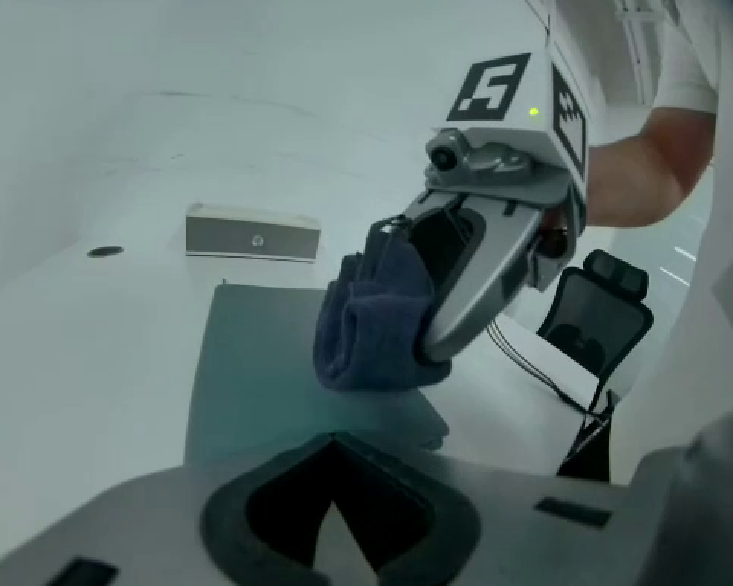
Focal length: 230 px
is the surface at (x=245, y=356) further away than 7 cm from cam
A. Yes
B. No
A
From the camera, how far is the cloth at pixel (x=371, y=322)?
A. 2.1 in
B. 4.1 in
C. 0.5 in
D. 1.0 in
B
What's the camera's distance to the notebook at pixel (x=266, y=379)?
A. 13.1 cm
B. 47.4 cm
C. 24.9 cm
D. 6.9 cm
A
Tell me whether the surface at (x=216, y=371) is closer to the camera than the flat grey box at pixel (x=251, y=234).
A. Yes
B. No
A
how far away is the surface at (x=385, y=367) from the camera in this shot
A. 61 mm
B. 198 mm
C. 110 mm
C
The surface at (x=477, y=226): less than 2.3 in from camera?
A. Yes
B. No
B
